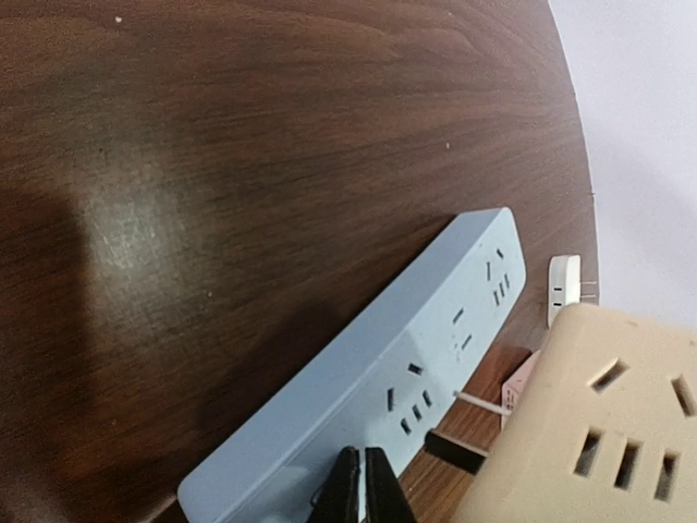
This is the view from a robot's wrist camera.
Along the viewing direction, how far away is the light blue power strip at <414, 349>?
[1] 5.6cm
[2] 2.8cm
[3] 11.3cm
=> 3
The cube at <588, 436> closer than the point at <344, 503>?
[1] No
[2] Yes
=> 2
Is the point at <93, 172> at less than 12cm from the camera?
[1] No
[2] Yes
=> 2
